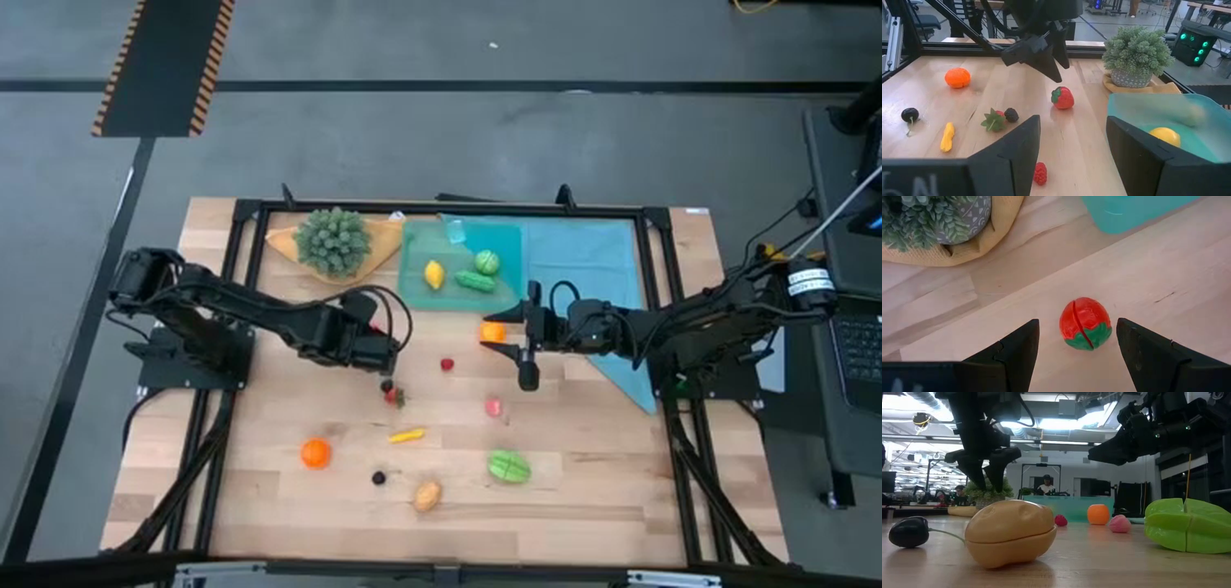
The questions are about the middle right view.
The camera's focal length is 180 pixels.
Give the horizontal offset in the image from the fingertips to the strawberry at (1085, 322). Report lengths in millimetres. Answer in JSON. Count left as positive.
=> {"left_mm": -12}
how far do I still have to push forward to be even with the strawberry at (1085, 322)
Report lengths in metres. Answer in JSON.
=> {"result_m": 0.031}
